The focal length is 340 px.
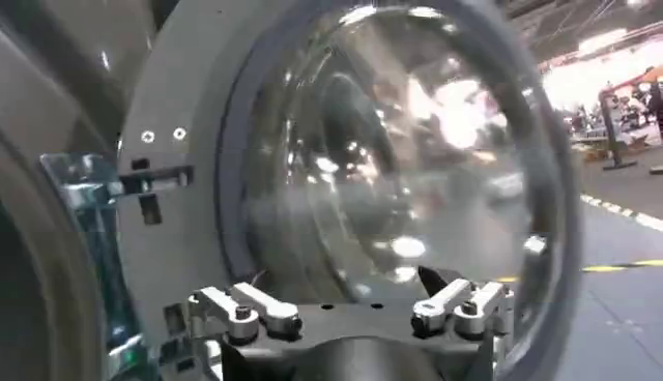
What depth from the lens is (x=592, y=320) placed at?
3.667 ft

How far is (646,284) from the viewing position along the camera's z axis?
125.5 cm

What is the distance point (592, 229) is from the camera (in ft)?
6.999

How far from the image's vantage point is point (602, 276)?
142.0 cm

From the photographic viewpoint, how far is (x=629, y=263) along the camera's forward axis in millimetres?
1483

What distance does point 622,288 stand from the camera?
127.4cm

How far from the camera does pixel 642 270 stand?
53.87 inches

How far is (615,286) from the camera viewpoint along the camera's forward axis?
1306 millimetres

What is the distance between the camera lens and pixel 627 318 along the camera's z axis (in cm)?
107.5
